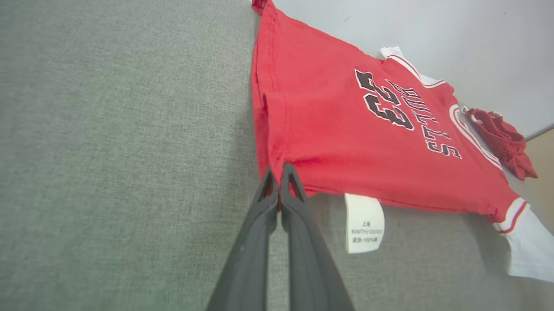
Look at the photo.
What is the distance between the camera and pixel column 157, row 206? Around 11.9 cm.
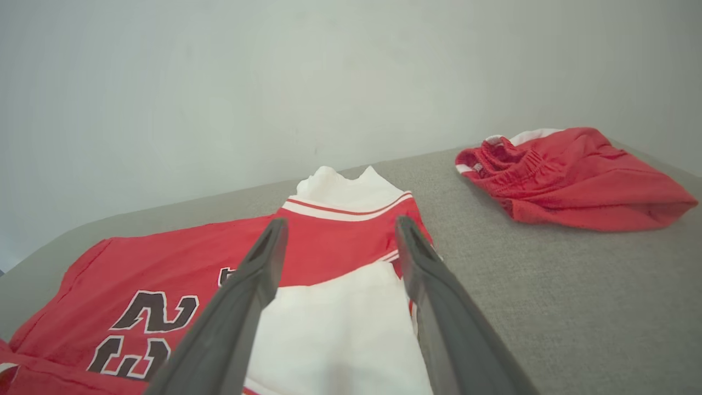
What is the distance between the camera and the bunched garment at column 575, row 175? Around 23.3 cm.
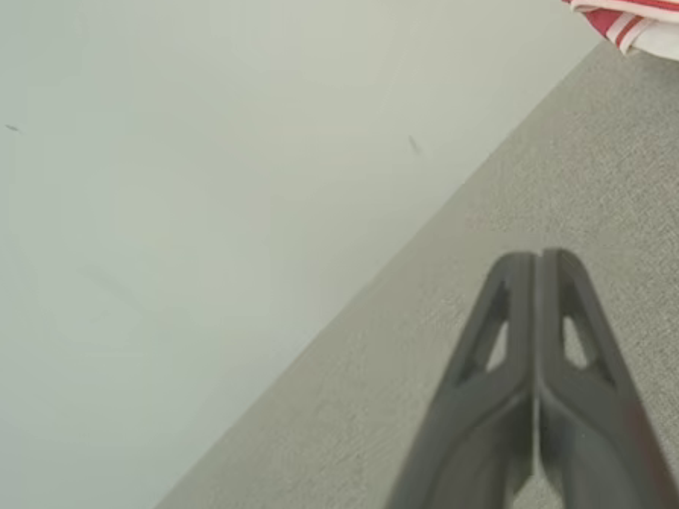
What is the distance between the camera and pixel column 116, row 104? Around 64.3 cm.
